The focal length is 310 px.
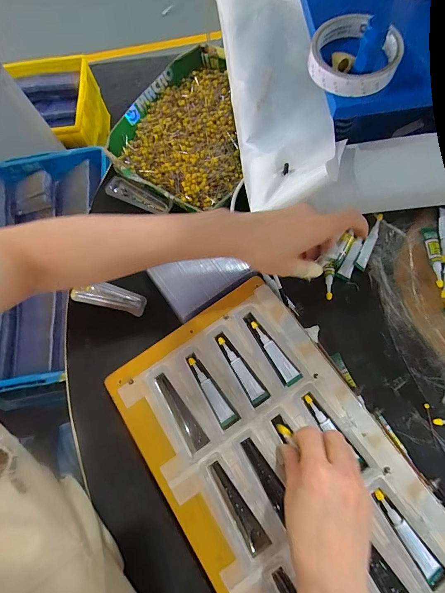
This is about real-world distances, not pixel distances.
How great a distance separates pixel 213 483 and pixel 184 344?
151mm

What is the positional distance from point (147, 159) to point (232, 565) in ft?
1.681

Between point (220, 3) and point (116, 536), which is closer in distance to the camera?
point (116, 536)

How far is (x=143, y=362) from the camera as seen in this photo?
374 mm

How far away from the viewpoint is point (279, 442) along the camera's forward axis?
0.338 meters

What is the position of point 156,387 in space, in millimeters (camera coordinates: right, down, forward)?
(-76, 106, 364)

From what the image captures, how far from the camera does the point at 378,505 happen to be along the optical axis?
1.058 feet

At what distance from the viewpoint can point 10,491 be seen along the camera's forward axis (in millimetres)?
197

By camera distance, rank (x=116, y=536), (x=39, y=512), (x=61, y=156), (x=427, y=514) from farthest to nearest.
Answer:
(x=61, y=156) > (x=116, y=536) > (x=427, y=514) > (x=39, y=512)

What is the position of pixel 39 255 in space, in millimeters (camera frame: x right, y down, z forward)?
(-162, -36, 278)

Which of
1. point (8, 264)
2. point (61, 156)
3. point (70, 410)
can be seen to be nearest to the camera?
point (8, 264)

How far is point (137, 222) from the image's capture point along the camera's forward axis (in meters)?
0.297

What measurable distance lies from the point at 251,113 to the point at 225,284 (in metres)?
0.233

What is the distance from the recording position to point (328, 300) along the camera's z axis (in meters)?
0.414

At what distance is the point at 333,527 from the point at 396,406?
19.7cm

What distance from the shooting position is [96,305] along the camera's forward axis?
43.9 cm

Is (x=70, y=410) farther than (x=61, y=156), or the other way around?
(x=61, y=156)

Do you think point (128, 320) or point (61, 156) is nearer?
point (128, 320)

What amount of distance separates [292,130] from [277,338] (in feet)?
0.839

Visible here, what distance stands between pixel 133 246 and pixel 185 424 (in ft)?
0.669

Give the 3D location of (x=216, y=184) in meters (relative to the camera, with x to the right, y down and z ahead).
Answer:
(-0.008, -0.164, 0.459)

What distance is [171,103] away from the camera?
0.491 meters

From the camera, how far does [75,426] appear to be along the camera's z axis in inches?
15.68
